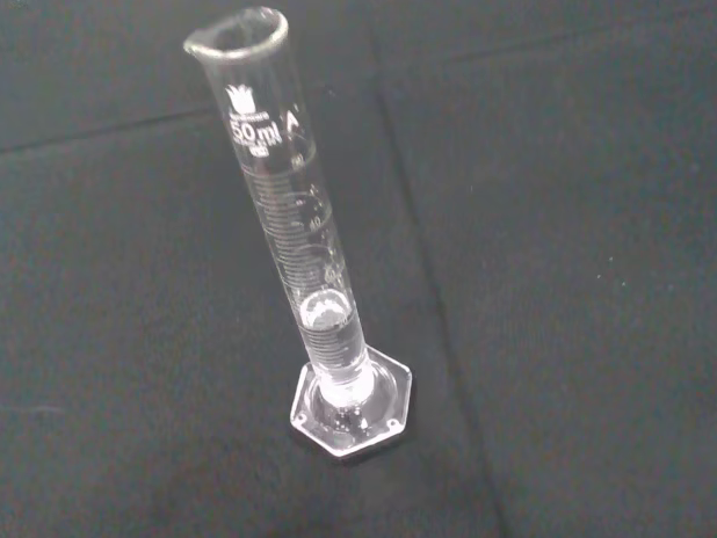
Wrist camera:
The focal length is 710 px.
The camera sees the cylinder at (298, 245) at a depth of 257 mm.
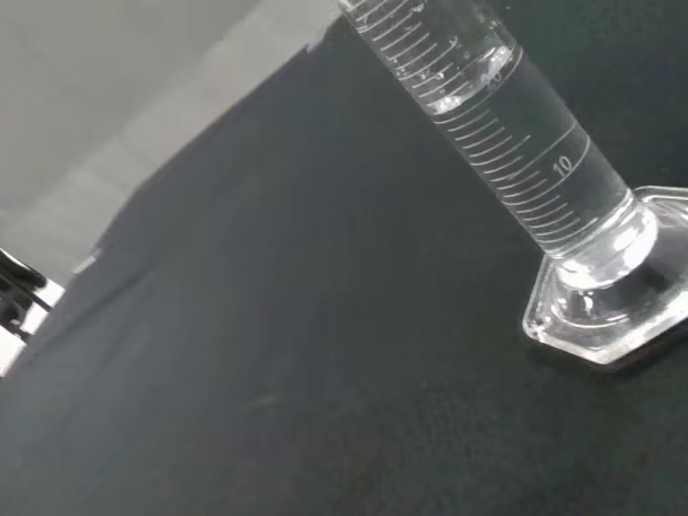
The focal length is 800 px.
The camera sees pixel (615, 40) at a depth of 337 mm.
